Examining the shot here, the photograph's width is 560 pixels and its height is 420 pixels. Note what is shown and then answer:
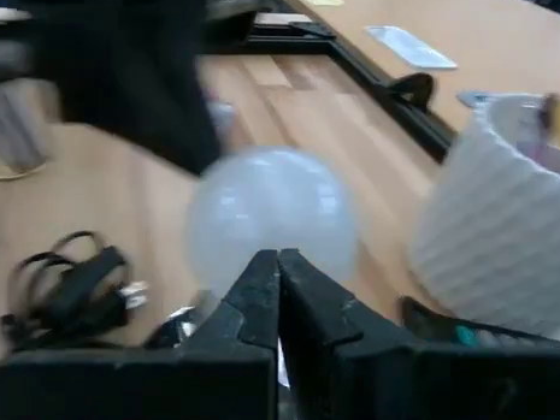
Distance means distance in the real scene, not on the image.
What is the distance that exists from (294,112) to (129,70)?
34.2 centimetres

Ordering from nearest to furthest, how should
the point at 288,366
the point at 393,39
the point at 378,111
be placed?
the point at 288,366 < the point at 378,111 < the point at 393,39

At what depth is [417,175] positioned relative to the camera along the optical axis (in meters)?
0.408

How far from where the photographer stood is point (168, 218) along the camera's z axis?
300 mm

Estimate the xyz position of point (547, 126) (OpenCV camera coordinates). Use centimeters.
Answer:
(15.0, -4.7, 23.8)

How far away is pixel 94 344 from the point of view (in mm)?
213

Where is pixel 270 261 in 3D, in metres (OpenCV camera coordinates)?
(-0.003, 0.013, 0.096)

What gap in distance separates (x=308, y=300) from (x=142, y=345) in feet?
0.582

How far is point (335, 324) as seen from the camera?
6.8 centimetres

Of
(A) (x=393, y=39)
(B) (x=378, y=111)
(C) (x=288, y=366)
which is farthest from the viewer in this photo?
(A) (x=393, y=39)

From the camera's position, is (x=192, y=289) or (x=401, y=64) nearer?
(x=192, y=289)

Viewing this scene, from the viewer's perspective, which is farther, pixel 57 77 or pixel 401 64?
pixel 401 64

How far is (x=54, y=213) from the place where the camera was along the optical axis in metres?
0.281

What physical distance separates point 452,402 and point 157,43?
0.149m

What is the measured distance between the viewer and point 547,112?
0.777ft

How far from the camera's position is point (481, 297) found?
0.259 meters

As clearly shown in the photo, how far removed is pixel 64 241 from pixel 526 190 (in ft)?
0.927

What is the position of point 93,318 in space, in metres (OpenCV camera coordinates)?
(-0.105, 0.061, 0.212)

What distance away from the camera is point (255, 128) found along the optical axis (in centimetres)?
42.1

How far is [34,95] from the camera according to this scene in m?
0.299

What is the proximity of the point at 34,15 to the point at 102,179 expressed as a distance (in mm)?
209

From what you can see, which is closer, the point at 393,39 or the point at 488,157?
the point at 488,157

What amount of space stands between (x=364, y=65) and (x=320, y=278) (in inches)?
20.91
